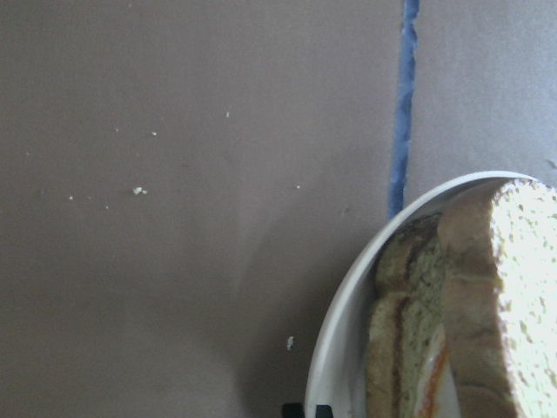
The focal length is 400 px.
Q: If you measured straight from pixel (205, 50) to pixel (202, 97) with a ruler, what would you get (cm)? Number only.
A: 2.1
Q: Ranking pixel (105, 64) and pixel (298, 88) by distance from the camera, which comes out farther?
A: pixel (298, 88)
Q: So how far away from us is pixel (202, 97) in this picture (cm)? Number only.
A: 17.4
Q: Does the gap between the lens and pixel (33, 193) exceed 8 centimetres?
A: yep
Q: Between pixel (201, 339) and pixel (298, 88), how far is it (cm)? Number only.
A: 12.0
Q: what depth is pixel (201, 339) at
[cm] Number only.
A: 17.1
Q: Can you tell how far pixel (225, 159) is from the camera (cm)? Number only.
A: 17.7
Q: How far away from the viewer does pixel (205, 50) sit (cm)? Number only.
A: 17.5
